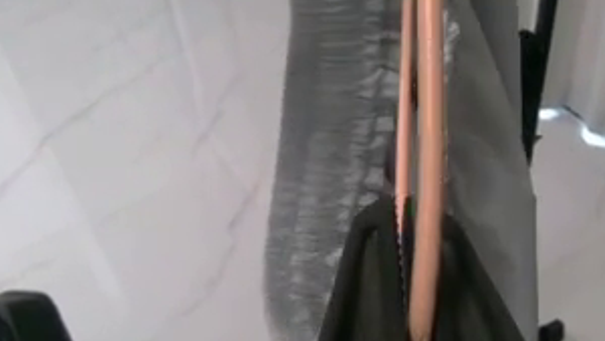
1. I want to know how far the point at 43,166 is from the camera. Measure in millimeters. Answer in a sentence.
Relative to the camera, the point at 43,166 sits at a depth of 1919mm.
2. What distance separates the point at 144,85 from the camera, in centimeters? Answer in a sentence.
Along the camera's viewing axis, the point at 144,85 is 217.4cm out.
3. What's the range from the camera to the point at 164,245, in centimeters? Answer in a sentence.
Relative to the camera, the point at 164,245 sits at a depth of 161.6cm.
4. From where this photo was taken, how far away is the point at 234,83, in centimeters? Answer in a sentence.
The camera sees the point at 234,83 at a depth of 212.0cm.
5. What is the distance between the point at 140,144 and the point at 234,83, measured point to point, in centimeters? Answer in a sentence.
The estimated distance from the point at 234,83 to the point at 140,144 is 37.1cm.
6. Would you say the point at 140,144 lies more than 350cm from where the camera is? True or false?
False.
